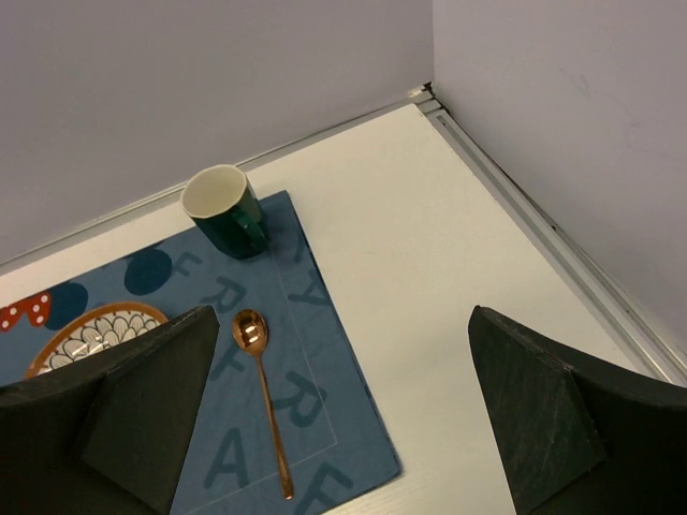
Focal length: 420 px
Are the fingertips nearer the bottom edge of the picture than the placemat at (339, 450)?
Nope.

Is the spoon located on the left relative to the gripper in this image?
yep

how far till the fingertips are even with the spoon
Looks like 17.8cm.

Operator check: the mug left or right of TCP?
Left.

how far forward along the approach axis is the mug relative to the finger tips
Looks like 31.1cm.

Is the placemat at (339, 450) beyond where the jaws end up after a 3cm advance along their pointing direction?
yep

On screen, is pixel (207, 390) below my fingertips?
Yep.

